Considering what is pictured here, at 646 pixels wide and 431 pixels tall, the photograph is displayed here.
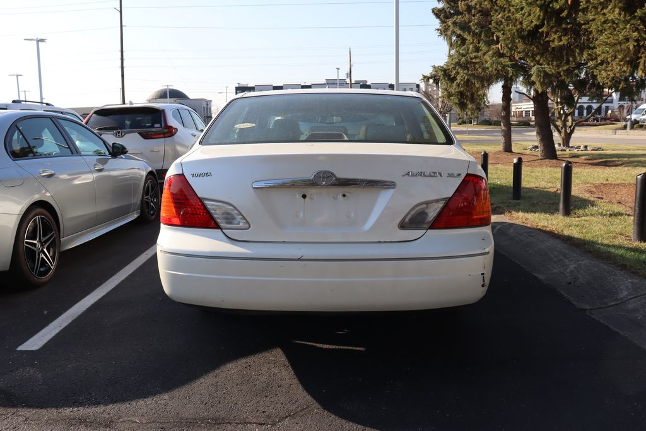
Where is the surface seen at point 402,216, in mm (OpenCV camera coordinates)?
(438, 3, 3221)

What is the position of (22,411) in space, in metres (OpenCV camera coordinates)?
(-1.54, 1.00, 3.00)

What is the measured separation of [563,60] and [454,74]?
8.83m

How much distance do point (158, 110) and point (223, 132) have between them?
274 inches

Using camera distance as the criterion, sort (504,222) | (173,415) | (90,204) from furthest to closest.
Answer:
(504,222), (90,204), (173,415)

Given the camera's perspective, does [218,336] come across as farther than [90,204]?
No

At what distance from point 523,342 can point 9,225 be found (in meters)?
4.06

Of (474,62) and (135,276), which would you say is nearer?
(135,276)

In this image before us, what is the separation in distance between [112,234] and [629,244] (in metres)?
6.21

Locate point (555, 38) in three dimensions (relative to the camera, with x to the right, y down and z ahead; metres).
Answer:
(3.89, -2.97, 9.83)

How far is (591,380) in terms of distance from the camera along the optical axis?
3330mm

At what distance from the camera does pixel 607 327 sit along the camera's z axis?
4.17 meters

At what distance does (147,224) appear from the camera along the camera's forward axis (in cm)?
843

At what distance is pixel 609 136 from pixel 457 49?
28.9 meters

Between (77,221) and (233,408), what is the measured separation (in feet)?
12.1

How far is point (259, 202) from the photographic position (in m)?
3.22

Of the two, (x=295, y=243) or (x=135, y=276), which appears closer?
(x=295, y=243)

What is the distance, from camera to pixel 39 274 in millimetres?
5234

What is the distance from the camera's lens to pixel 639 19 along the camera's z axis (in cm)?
766

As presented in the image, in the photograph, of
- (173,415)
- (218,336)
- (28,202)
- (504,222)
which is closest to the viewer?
(173,415)

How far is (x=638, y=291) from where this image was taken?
185 inches

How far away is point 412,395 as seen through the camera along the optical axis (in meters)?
3.17

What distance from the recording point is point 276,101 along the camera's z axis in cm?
449
